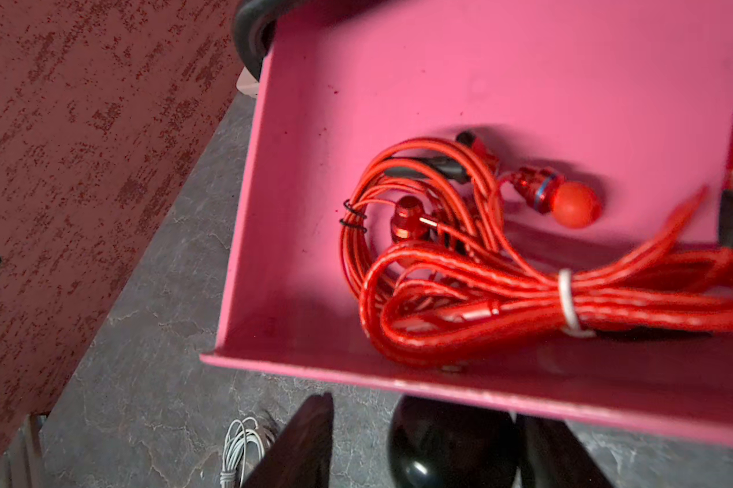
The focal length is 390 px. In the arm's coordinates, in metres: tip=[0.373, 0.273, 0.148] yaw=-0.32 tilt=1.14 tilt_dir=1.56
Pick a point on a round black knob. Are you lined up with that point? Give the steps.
Round black knob: pixel (450, 461)
Where the gripper would land if lowered straight down: (419, 416)
Error right in the picture ≈ 0.011 m
Error up in the picture ≈ -0.009 m
Picture right, in the arm's axes = (cos(yaw), sin(yaw)) = (cos(-0.32), sin(-0.32)) = (0.949, -0.315)
Picture up, in the arm's axes = (-sin(yaw), cos(yaw)) = (0.315, 0.949)
Move = error right * picture right + error up * picture up = 0.011 * (0.949, -0.315) + (-0.009) * (0.315, 0.949) = (0.008, -0.012) m
Target = tip + move = (0.373, 0.273) + (0.008, -0.012) = (0.381, 0.261) m
Length of the move = sqrt(0.008^2 + (-0.012)^2) = 0.014 m
Lined up (within 0.02 m)? 0.014 < 0.02, so yes
